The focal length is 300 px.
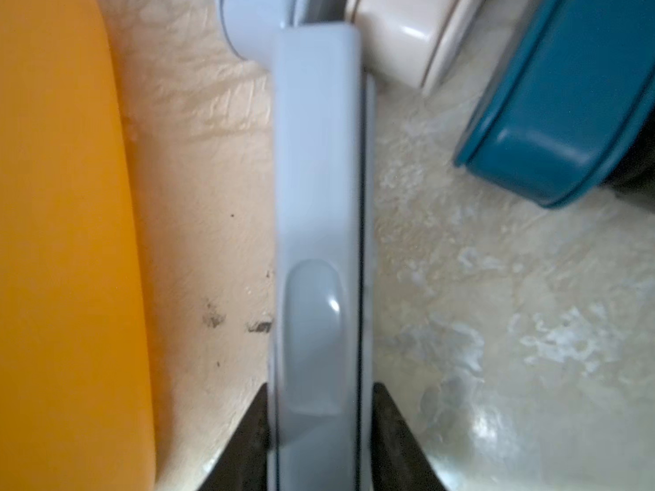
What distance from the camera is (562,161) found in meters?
0.062

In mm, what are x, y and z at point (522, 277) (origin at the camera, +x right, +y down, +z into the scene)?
(60, 9, 92)

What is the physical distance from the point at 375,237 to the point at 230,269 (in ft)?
0.183

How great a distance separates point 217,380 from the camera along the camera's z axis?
0.118 meters

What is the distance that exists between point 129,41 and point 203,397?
0.136 metres

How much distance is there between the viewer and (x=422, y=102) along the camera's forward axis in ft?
0.308

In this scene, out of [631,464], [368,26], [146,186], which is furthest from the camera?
[146,186]

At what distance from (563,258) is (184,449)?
0.504ft

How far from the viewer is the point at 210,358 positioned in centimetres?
11.8

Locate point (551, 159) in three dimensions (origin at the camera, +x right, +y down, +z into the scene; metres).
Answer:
(0.047, -0.017, 0.062)

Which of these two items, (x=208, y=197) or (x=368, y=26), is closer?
(x=368, y=26)

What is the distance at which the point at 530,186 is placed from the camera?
0.222 feet

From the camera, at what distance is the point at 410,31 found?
0.066 m

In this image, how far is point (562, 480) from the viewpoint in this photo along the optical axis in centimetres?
9.4

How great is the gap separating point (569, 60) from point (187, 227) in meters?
0.121

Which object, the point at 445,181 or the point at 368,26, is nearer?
the point at 368,26

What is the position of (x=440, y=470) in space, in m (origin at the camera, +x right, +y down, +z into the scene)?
(0.038, 0.070, 0.102)

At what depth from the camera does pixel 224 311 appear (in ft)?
0.376

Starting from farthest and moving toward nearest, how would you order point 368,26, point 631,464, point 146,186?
point 146,186, point 631,464, point 368,26

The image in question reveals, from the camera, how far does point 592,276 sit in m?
0.088

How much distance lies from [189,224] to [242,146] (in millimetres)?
35

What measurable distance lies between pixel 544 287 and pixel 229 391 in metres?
0.115

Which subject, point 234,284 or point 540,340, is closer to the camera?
point 540,340
